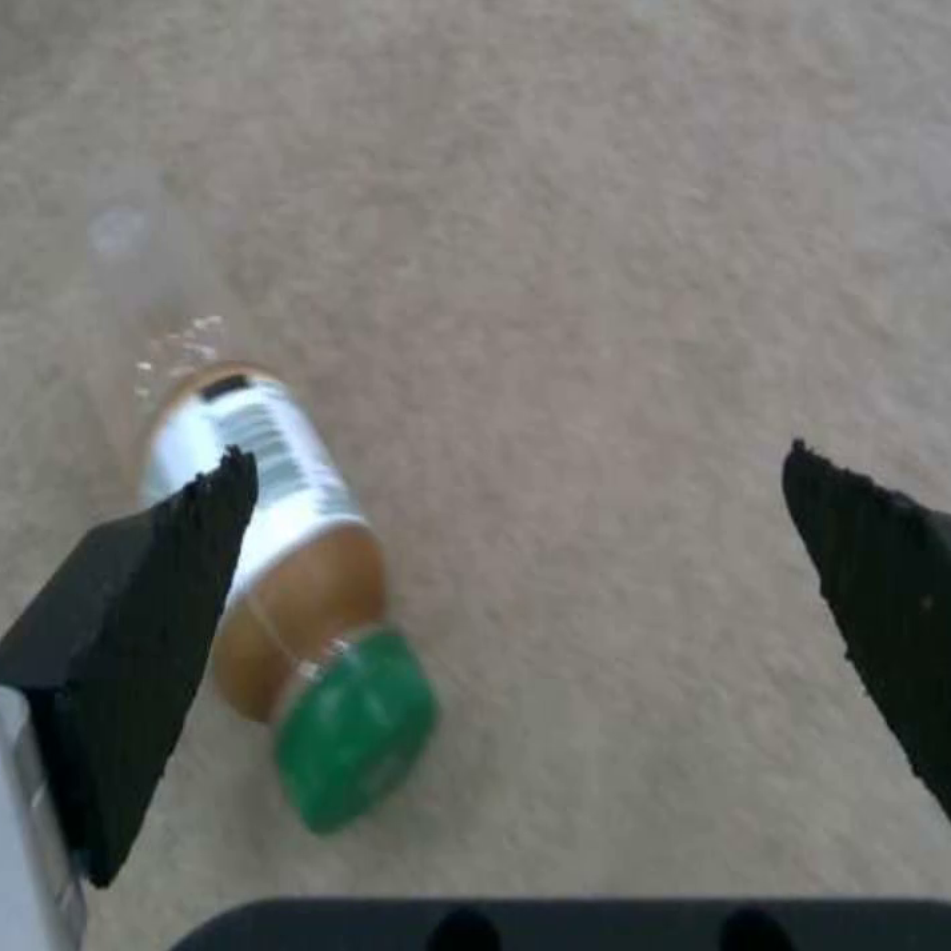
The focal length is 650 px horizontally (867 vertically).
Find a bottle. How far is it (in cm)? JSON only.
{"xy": [312, 660], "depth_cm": 15.6}
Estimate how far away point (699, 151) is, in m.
0.281
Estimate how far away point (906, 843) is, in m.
0.174
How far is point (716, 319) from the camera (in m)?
0.245
